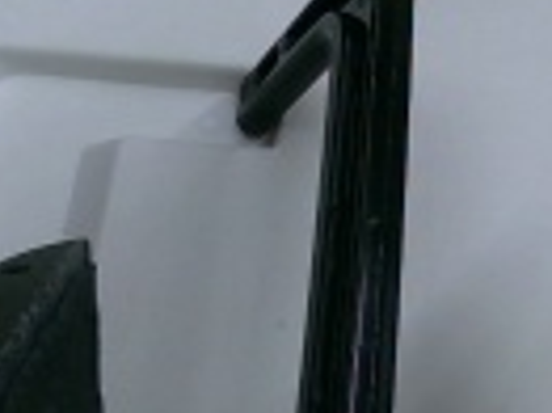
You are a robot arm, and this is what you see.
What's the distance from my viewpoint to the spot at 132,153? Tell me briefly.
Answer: Measured from the camera, the spot at 132,153 is 0.164 metres away.
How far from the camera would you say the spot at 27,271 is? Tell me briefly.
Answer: Measured from the camera, the spot at 27,271 is 0.091 metres away.
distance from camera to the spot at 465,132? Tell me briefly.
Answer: Seen from the camera, the spot at 465,132 lies at a depth of 0.167 metres.
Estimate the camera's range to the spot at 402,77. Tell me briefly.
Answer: The camera is separated from the spot at 402,77 by 0.106 metres.
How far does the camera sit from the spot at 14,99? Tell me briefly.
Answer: From the viewpoint of this photo, the spot at 14,99 is 0.172 metres away.
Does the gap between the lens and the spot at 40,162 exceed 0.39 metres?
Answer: Nope
